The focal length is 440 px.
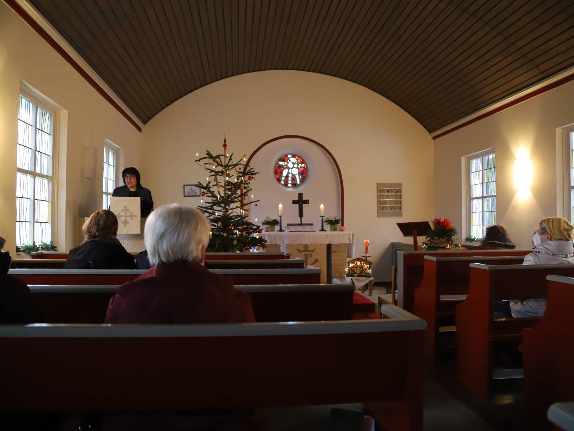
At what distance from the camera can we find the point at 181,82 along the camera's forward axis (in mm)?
8119

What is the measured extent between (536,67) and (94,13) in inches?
217

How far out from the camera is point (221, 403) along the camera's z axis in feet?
3.57

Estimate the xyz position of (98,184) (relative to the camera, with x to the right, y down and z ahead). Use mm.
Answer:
(-2608, -433, 6153)

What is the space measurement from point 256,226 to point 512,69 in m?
4.28

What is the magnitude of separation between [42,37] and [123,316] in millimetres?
4245

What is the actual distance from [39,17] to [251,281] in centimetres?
363

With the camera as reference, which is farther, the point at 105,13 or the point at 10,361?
the point at 105,13

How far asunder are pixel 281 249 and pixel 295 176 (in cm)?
250

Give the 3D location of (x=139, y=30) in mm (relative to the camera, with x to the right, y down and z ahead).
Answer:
(-1895, -2378, 5724)

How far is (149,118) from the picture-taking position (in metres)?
8.57

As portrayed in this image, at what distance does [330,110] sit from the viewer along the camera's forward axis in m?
9.12

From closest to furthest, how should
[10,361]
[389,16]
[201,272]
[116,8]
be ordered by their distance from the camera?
[10,361], [201,272], [116,8], [389,16]

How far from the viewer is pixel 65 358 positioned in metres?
1.05

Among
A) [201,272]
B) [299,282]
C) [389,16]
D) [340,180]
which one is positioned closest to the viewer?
[201,272]

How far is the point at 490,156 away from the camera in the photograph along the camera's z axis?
7.57 meters

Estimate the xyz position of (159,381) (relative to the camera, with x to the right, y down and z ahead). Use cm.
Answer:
(-31, 40, 107)

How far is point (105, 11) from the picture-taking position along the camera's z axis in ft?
16.2

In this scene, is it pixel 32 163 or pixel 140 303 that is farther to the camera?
pixel 32 163

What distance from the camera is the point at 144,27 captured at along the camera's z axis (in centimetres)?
573

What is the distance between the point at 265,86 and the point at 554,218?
23.0ft

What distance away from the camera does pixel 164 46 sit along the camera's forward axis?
252 inches

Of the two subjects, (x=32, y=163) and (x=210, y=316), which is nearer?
(x=210, y=316)
